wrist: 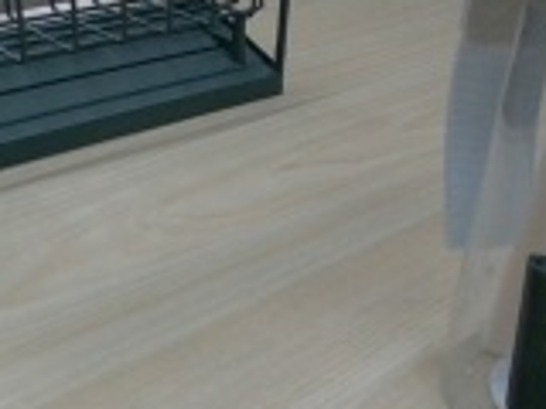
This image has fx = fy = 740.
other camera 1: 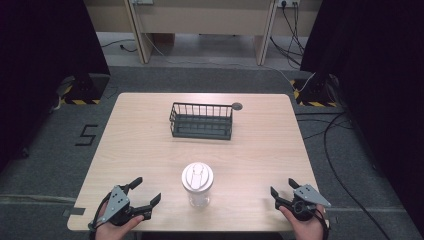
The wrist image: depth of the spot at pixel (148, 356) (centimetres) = 23
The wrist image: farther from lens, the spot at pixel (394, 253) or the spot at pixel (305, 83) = spot at pixel (305, 83)
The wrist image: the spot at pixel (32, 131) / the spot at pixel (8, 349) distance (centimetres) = 15
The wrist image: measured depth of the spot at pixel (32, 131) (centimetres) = 34
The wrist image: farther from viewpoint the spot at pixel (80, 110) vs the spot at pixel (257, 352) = spot at pixel (80, 110)
